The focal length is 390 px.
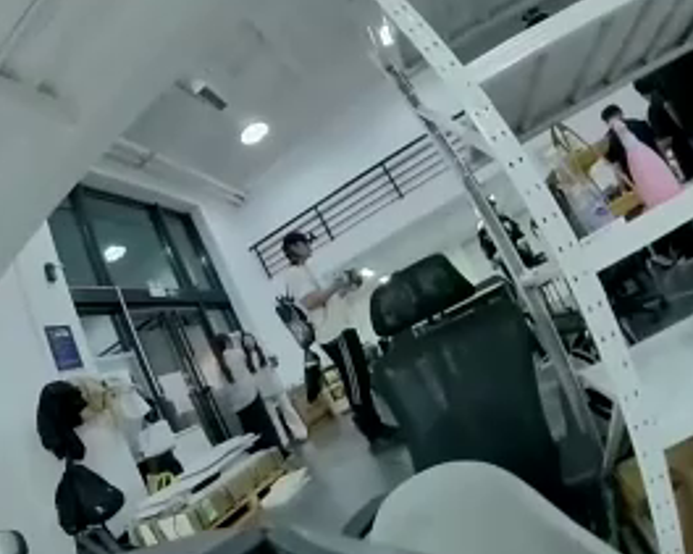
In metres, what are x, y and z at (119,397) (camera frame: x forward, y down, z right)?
(2.826, 0.990, -1.883)

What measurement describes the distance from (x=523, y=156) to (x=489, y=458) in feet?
2.67

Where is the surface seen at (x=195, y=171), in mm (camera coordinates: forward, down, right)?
(6481, -1886, -2548)

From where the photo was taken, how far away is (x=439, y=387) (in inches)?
46.51

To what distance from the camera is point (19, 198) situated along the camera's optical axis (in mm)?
1850

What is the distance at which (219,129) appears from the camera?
20.068 feet

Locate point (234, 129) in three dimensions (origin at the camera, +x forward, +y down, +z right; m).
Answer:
(6.321, -2.502, -1.781)

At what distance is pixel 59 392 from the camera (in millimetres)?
2279

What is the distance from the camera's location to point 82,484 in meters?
2.02

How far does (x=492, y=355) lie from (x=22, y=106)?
219.3 centimetres

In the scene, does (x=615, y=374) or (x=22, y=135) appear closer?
(x=615, y=374)

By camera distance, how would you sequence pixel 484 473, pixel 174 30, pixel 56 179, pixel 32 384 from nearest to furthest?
1. pixel 484 473
2. pixel 174 30
3. pixel 56 179
4. pixel 32 384

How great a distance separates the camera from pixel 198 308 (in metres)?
5.73

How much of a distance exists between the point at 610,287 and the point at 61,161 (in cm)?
367.6

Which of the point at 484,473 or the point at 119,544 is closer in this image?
the point at 484,473

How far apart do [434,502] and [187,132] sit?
20.817 ft

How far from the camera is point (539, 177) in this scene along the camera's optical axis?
28.72 inches

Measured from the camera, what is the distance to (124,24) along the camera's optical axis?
1570mm

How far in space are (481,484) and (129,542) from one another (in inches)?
103.75

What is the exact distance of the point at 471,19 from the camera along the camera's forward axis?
131.9 cm

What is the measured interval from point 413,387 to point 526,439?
369 millimetres

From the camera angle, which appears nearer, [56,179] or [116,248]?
[56,179]

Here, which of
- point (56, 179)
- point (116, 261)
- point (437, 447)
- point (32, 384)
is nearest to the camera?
point (437, 447)
